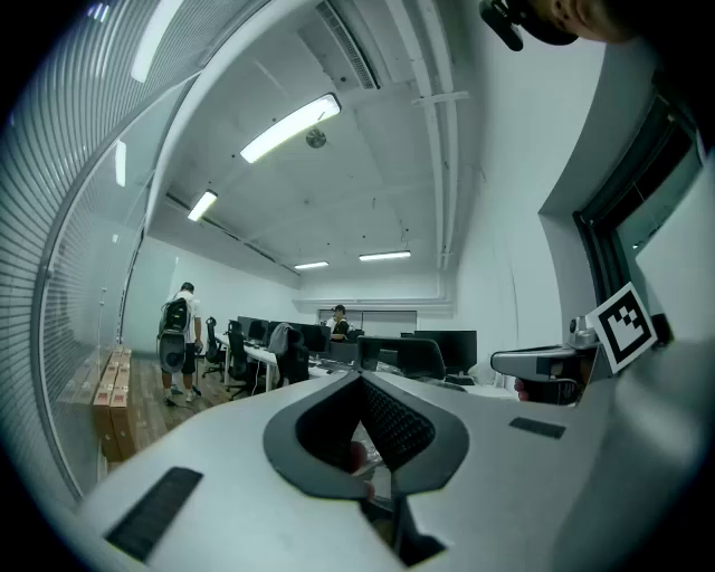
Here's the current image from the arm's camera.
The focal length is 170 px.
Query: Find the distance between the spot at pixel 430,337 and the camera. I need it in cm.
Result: About 154.1 cm.
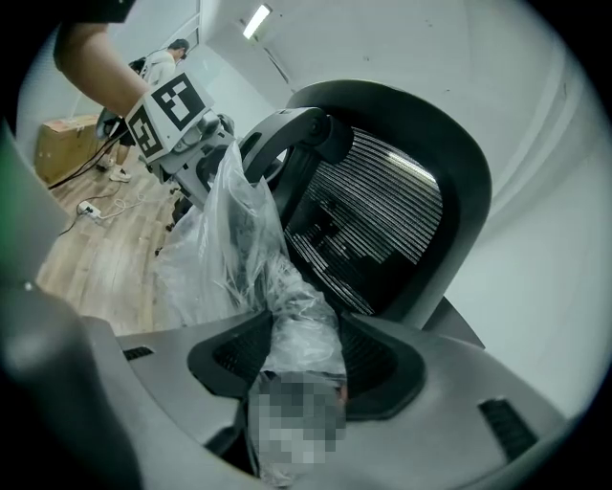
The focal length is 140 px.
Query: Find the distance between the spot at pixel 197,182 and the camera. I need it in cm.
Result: About 15.6 cm.
